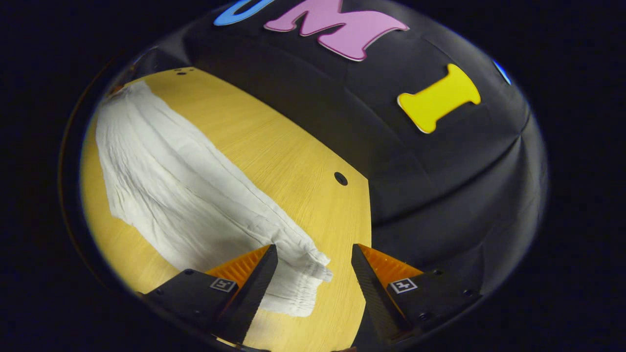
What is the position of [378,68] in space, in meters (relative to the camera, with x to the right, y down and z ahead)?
(0.182, -0.356, 0.304)

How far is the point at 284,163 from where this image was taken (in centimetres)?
38.7

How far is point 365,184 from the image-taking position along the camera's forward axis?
23.24 inches

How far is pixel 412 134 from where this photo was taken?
442mm

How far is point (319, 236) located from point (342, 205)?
0.139 metres

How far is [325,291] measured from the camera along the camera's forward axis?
0.208 m

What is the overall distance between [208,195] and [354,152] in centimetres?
52.5

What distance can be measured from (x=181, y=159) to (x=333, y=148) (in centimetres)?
52.0

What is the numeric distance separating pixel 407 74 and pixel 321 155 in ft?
1.370

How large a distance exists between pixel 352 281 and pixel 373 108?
0.531m

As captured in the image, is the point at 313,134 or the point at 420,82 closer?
the point at 420,82

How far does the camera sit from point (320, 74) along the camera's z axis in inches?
14.84

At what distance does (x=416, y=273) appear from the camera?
0.236 ft

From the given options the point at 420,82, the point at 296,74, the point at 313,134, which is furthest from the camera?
the point at 313,134

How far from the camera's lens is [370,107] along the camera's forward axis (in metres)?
0.424

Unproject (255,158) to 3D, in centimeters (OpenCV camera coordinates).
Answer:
(-13.5, -5.7, 34.1)

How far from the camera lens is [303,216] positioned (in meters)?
0.306

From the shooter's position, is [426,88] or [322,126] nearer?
[426,88]

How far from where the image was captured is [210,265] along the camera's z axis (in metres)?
0.134

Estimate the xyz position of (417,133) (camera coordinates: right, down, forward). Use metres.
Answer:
(0.353, -0.180, 0.427)

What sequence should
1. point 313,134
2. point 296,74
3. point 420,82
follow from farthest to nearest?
point 313,134 → point 296,74 → point 420,82

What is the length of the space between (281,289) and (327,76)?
57.8cm

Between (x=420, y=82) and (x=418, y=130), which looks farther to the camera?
(x=418, y=130)
